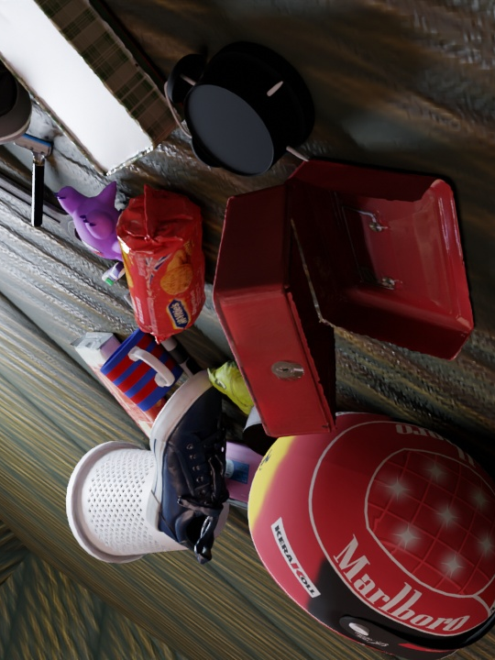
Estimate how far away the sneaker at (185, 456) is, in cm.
104.3
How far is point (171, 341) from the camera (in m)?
1.00
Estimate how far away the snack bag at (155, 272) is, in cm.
80.9
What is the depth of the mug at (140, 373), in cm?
102.8
